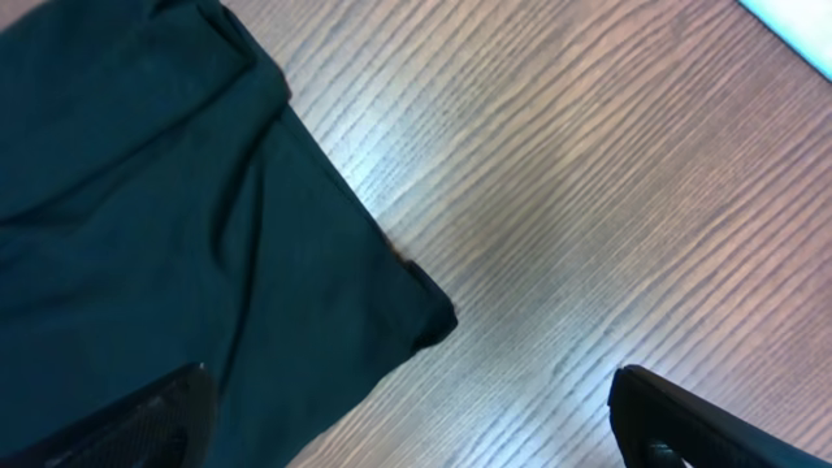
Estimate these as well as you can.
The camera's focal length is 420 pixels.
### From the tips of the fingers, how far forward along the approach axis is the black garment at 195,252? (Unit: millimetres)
194 mm

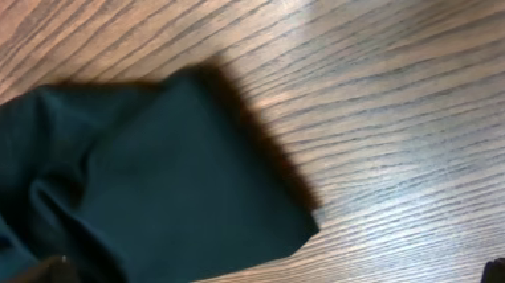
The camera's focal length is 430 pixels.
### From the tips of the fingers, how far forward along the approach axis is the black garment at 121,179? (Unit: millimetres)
152 mm

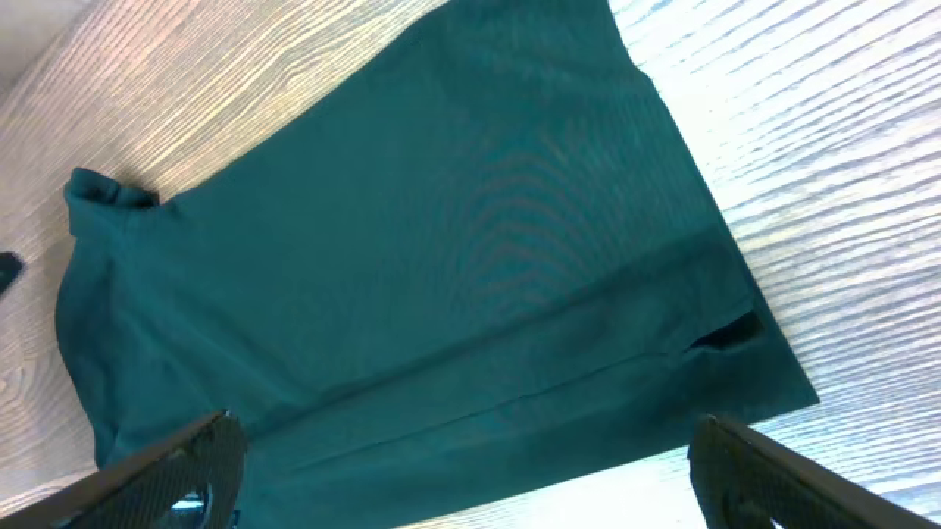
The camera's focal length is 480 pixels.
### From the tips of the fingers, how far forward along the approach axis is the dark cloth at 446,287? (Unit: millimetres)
210 mm

